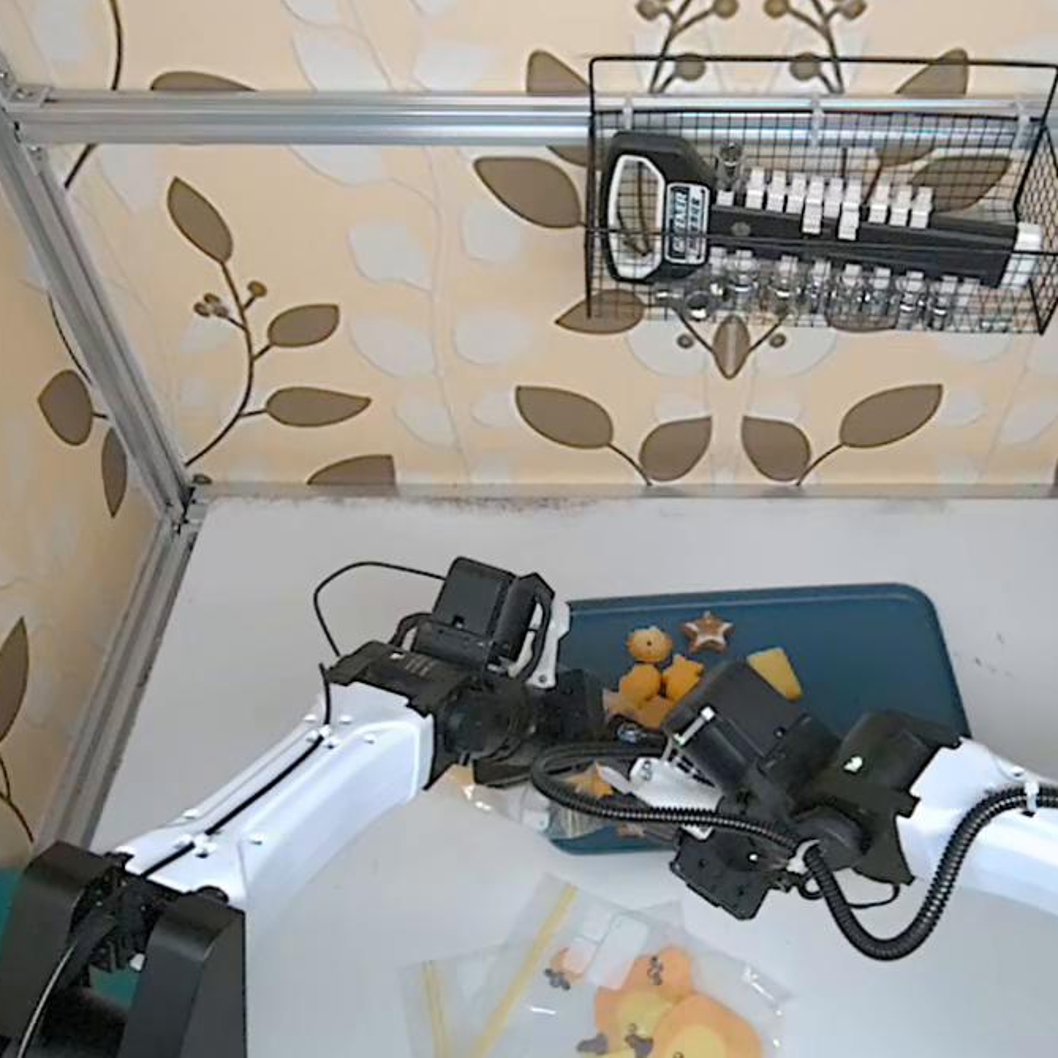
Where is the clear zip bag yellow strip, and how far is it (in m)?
(505, 1019), 0.885 m
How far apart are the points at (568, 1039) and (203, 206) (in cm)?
76.6
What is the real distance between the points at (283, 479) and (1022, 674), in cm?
79.4
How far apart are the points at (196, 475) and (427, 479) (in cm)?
25.4
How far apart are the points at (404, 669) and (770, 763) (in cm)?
21.3
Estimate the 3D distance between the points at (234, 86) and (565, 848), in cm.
67.5
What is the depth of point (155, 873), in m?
0.482
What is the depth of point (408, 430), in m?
1.213
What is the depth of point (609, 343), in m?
1.132
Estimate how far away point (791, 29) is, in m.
0.895
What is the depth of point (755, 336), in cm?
111.7
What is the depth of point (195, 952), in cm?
44.9
